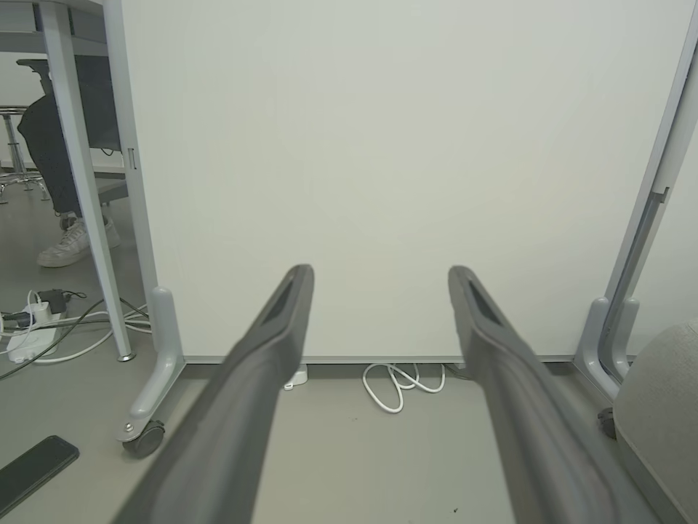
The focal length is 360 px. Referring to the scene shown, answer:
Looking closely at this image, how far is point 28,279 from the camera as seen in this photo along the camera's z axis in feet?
4.48

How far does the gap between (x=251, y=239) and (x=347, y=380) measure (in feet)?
1.33

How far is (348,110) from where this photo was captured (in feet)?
2.03

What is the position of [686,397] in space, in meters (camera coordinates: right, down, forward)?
(0.483, 0.196, 0.447)

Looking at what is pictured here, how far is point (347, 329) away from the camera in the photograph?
2.627 feet

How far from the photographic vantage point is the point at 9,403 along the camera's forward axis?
2.632 feet

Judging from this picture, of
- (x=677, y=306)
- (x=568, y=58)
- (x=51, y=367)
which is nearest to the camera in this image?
(x=568, y=58)

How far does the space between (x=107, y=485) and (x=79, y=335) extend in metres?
0.53

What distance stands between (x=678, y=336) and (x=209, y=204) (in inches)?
32.87

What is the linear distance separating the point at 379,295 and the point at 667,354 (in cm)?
51.7

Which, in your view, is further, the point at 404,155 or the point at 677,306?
the point at 677,306

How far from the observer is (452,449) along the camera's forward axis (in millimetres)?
692

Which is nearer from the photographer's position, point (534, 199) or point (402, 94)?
point (402, 94)

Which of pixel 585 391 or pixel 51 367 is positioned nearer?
pixel 585 391

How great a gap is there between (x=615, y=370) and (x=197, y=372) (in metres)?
1.02

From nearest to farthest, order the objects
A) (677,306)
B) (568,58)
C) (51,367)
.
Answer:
(568,58) → (677,306) → (51,367)

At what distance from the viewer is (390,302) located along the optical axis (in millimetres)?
772

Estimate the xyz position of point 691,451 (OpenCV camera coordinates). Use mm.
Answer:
(474, 266, 429)

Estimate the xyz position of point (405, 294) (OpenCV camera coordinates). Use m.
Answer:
(0.123, 0.070, 0.764)

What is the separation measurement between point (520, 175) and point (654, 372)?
0.41 meters

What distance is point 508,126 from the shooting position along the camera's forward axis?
2.033 feet

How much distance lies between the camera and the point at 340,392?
835 millimetres

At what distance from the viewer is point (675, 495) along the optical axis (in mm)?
447
